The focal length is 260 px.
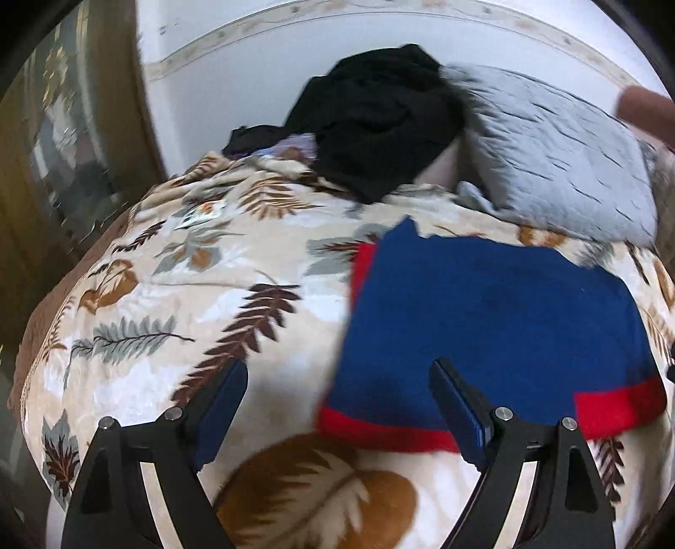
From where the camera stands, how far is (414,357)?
182mm

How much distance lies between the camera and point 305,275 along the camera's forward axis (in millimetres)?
294

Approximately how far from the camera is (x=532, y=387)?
0.481ft

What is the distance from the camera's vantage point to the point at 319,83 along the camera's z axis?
0.54 metres

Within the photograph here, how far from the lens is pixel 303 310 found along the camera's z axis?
0.26m

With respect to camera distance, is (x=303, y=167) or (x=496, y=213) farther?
(x=303, y=167)

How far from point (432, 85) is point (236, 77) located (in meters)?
0.69

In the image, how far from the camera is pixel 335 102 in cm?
46.9

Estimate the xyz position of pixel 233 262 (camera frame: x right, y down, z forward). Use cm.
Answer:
(-13.5, -3.7, 32.1)

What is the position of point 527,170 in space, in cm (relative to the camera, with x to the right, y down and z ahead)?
(30.5, -19.1, 29.8)

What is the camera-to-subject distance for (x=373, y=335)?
197mm

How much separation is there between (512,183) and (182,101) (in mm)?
1198

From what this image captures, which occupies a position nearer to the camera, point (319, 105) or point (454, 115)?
point (454, 115)

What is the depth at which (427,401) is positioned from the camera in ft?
0.51

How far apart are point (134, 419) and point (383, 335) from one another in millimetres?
240

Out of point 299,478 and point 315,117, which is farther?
point 315,117

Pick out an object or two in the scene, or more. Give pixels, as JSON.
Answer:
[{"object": "grey quilted pillow", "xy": [561, 161]}]

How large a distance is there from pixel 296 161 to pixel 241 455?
535 millimetres
